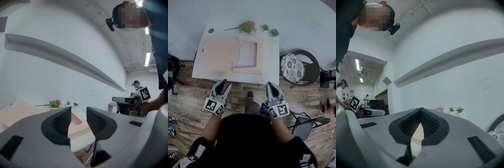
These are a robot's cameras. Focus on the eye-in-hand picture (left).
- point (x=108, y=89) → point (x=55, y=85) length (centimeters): 152.4
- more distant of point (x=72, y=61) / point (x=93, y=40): point (x=93, y=40)
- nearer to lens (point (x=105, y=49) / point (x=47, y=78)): point (x=47, y=78)
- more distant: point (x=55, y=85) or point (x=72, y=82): point (x=72, y=82)
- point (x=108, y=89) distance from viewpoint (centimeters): 157.0
